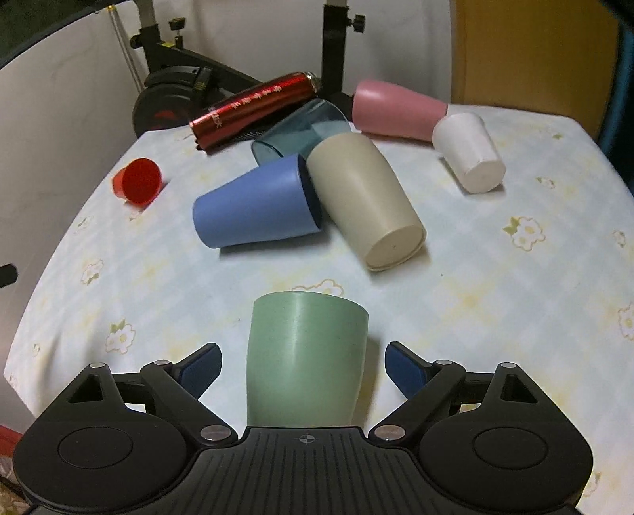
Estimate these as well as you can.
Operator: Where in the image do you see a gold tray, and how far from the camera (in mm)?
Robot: not in this picture
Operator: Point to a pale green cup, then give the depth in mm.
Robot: <305, 357>, 119 millimetres
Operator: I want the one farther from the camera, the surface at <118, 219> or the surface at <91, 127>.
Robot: the surface at <91, 127>
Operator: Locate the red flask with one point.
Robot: <254, 109>
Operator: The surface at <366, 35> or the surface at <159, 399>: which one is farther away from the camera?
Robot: the surface at <366, 35>
